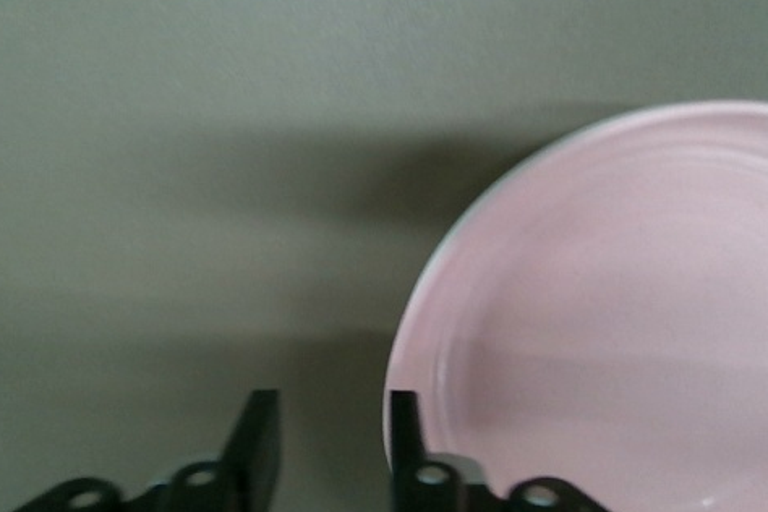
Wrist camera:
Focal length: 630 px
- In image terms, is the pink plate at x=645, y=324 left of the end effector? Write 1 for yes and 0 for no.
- 0
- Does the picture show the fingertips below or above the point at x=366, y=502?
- In the picture, the fingertips are above the point at x=366, y=502.
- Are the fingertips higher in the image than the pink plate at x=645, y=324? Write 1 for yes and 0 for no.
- 0.
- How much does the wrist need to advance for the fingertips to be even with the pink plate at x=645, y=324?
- 2.1 in in the pointing direction.
